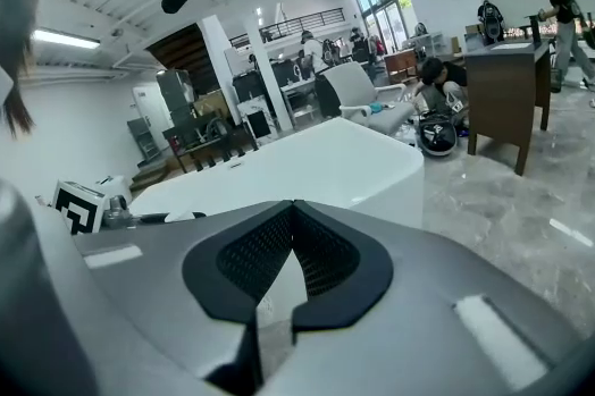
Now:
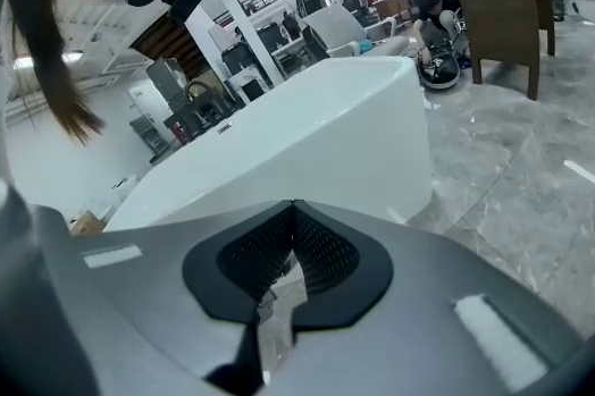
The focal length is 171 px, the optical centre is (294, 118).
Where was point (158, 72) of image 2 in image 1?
[168, 80]
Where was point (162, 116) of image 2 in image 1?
[161, 124]
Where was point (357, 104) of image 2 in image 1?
[375, 193]
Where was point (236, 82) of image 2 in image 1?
[243, 109]
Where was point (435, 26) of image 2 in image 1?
[438, 91]
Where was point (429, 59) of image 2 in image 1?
[430, 124]
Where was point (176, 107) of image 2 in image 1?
[177, 119]
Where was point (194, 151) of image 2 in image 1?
[200, 179]
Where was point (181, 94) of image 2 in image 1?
[185, 108]
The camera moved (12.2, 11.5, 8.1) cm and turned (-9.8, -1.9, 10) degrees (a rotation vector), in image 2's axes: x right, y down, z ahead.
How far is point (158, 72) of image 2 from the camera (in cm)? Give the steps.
Same point in image 1: (168, 80)
Lens distortion: too large to triangulate
Estimated depth ≈ 286.5 cm
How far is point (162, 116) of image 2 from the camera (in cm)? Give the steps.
Same point in image 1: (161, 124)
Lens distortion: too large to triangulate
Estimated depth ≈ 457.2 cm
